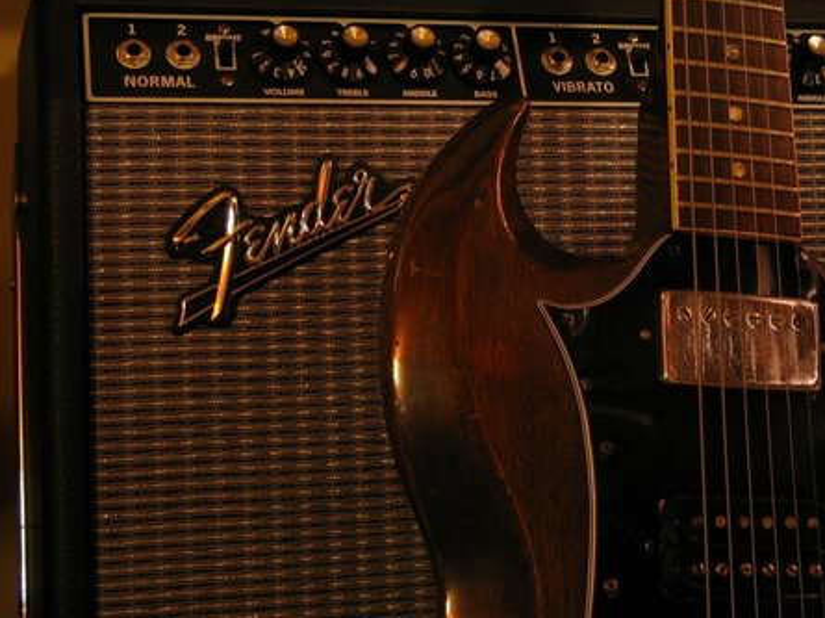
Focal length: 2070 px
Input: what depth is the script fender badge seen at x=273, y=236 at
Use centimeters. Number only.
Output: 101.2
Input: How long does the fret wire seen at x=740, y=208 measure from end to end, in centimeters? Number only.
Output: 5.6
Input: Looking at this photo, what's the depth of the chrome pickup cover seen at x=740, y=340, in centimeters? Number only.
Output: 93.4
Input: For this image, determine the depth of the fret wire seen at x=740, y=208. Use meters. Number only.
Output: 0.955
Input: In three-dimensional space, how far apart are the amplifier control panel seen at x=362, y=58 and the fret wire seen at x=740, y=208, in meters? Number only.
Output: 0.215
